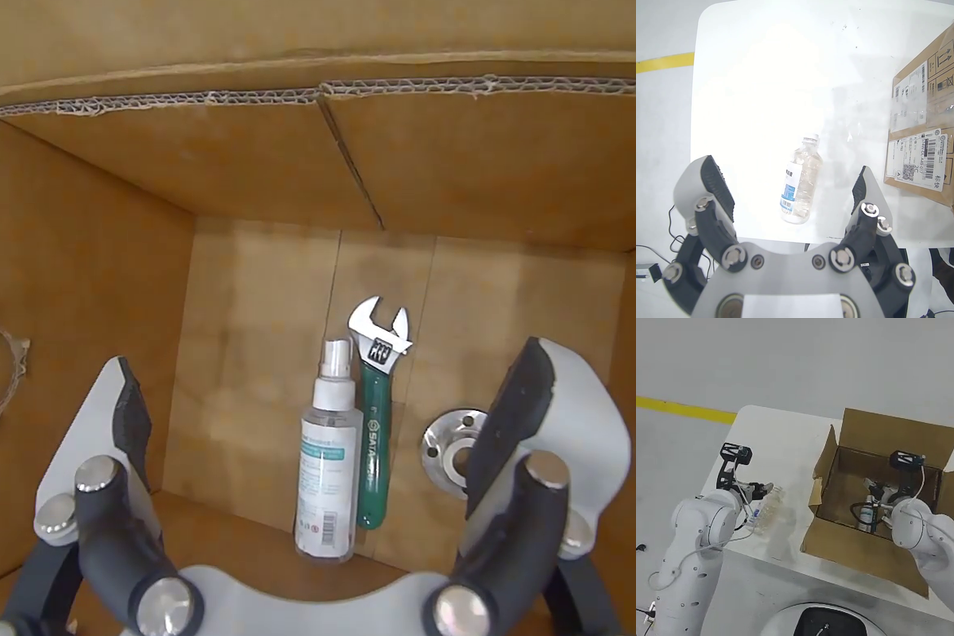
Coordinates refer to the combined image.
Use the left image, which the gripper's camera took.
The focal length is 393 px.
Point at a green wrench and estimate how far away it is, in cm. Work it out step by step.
Location: (372, 433)
Opposite edges: (377, 295), (387, 502)
Span in the image = sqrt((387 - 377)^2 + (502 - 295)^2) = 207 px
Real span: about 13.7 cm
Depth = focal length * real span / span in the image = 393 * 13.7 / 207 = 26.0 cm
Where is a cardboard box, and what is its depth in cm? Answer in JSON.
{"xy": [59, 294], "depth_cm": 20.2}
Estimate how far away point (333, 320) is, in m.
0.266
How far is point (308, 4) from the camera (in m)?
0.094
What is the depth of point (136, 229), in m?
0.241
